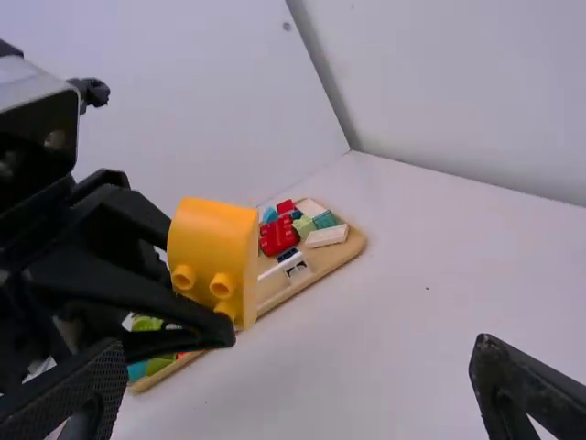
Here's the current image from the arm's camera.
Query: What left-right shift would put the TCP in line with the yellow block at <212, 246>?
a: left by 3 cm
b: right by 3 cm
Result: a
